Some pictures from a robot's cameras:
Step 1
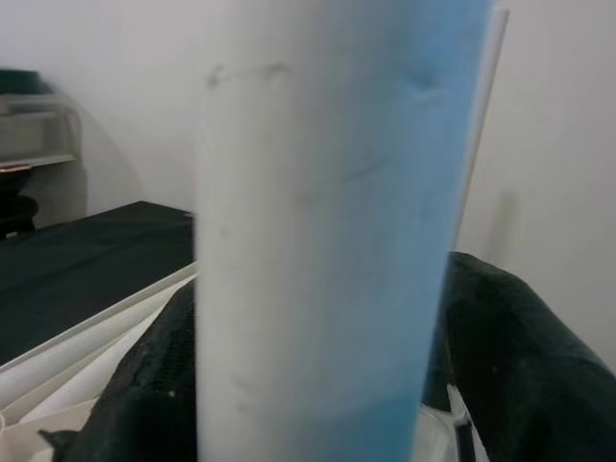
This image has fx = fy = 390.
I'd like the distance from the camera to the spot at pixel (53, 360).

Looks like 43.4 cm.

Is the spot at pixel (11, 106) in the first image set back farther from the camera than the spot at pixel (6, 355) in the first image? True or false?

true

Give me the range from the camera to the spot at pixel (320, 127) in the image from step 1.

Approximately 5.3 cm.

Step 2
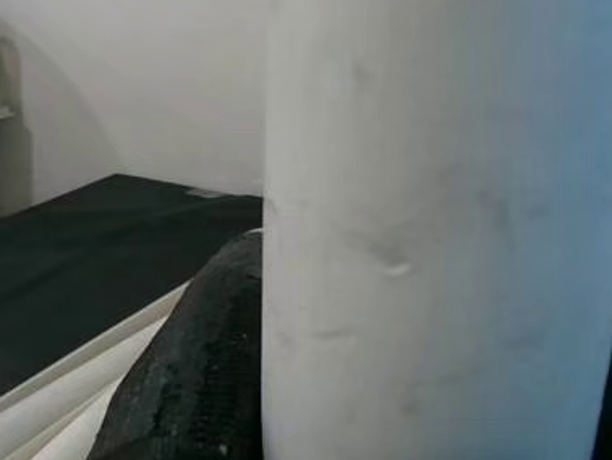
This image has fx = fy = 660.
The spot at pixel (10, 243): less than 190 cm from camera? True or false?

true

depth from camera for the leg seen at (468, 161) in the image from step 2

Estimated at 5.2 cm.

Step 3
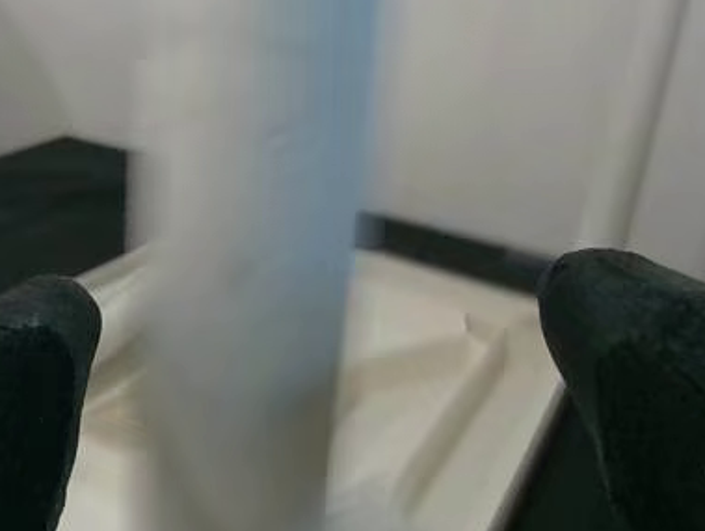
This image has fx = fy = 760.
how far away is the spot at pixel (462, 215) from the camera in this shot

The spot at pixel (462, 215) sits about 83.9 cm away.

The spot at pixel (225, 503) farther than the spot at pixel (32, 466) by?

It's 3.2 cm farther away.

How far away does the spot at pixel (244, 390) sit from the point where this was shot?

Around 10.2 cm.

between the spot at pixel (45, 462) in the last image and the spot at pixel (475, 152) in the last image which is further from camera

It's the spot at pixel (475, 152) in the last image.

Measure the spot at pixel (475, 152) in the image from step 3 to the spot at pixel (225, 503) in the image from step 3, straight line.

It's about 73.7 cm.

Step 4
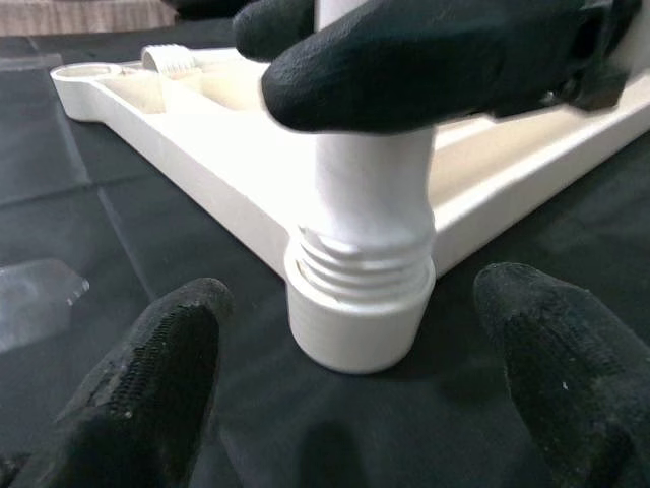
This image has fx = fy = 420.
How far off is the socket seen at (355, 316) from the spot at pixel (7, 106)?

About 45.5 cm apart.

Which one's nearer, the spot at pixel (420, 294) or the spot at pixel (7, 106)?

It looks like the spot at pixel (420, 294) is nearer.

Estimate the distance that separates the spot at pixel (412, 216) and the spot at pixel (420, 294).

Estimated: 3.0 cm.

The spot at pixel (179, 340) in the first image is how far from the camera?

It's about 6.6 cm away.

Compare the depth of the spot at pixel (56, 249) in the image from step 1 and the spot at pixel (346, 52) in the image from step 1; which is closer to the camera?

The nearer one is the spot at pixel (346, 52) in the image from step 1.

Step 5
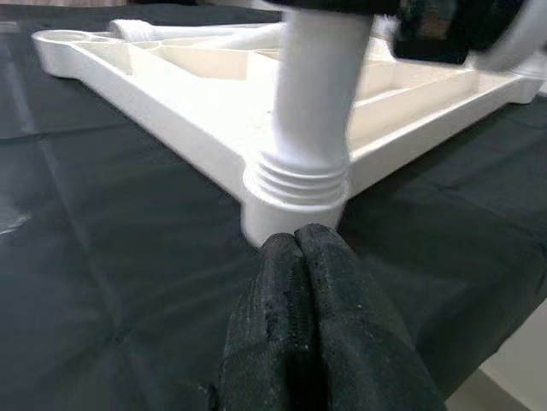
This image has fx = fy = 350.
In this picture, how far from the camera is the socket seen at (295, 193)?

Roughly 14.5 cm from the viewpoint.

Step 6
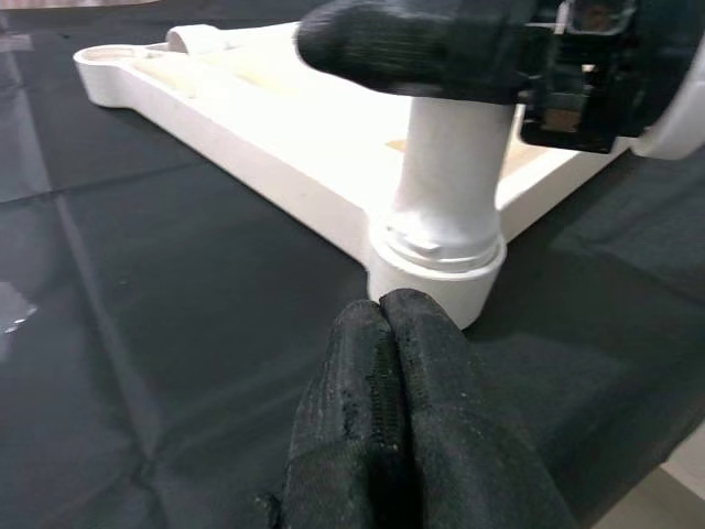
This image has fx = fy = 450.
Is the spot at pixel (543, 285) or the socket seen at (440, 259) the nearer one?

The nearer one is the socket seen at (440, 259).

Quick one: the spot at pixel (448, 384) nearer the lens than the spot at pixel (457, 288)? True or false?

true

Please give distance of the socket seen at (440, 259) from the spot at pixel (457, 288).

~1.5 cm

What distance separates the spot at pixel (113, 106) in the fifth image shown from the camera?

Depth: 29.0 cm.

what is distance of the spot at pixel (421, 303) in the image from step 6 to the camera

Around 8.6 cm.

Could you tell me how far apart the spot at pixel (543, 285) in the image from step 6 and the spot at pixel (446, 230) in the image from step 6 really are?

Roughly 9.4 cm in a straight line.

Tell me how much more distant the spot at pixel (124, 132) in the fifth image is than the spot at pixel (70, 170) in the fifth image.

My estimate is 4.4 cm.

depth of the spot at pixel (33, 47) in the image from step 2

Around 95.2 cm.

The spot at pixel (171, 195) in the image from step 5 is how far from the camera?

I'd say 20.6 cm.

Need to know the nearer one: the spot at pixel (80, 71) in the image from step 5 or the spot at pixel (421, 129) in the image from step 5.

The spot at pixel (421, 129) in the image from step 5 is closest.

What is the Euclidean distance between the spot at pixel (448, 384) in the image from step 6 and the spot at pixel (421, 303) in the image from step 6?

They're about 2.4 cm apart.

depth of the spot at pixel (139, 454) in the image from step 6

15.6 cm.

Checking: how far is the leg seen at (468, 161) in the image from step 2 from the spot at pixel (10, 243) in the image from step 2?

87.1 cm or so.

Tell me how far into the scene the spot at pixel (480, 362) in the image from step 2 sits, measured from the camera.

It's roughly 5.4 cm from the lens.

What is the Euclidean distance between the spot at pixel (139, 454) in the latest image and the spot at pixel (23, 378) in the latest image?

Approximately 6.4 cm.

